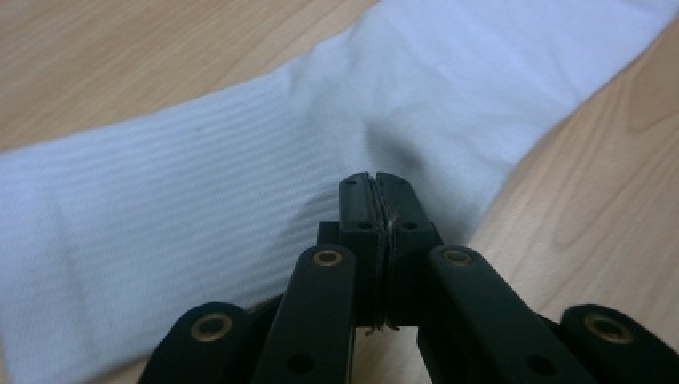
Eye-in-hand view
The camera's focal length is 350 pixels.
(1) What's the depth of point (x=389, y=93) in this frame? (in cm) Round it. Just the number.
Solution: 11
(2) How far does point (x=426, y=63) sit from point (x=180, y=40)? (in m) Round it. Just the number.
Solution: 0.09
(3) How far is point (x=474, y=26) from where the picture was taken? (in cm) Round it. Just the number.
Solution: 14
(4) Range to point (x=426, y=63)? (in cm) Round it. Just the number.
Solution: 12
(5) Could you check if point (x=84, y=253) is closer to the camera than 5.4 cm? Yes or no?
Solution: no
